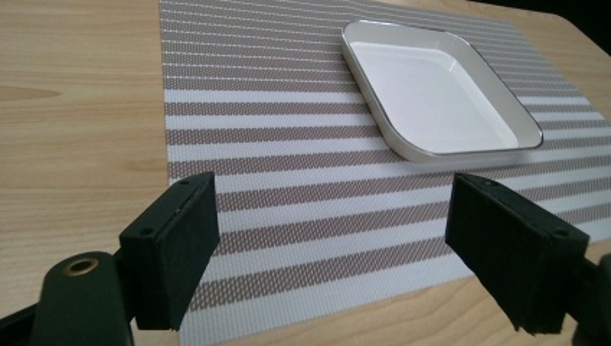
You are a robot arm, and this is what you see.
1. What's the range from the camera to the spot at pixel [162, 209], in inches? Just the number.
2.9
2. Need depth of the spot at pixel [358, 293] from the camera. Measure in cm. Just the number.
15.9
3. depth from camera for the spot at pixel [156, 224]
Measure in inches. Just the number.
2.6
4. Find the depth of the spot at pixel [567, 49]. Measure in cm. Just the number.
43.6
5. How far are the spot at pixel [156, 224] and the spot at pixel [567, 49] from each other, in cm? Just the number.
57.5
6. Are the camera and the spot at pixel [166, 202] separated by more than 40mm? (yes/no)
yes
